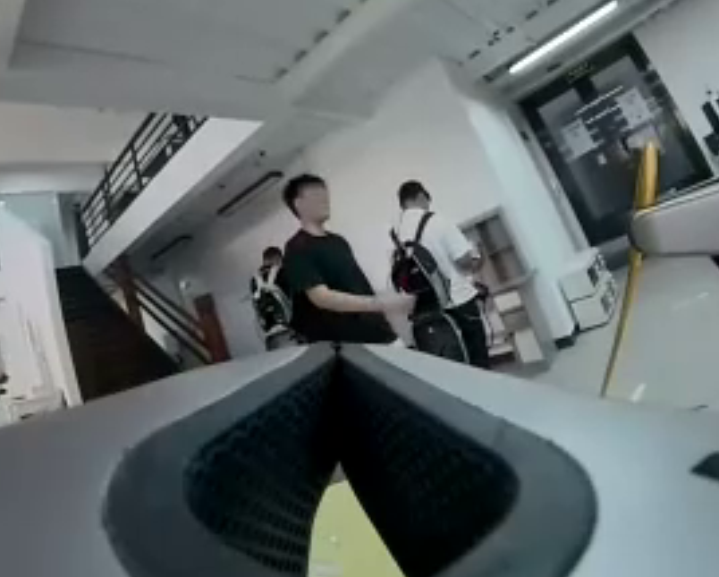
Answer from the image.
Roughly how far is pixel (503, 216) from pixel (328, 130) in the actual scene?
2.06 m
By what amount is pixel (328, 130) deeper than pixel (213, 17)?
2.26 m
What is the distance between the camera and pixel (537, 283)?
3.36 m
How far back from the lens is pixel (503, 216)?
3.34 m
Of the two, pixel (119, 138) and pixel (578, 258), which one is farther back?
pixel (119, 138)
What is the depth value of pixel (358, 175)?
4.05 m
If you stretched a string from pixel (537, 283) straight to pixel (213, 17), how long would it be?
3.17 m
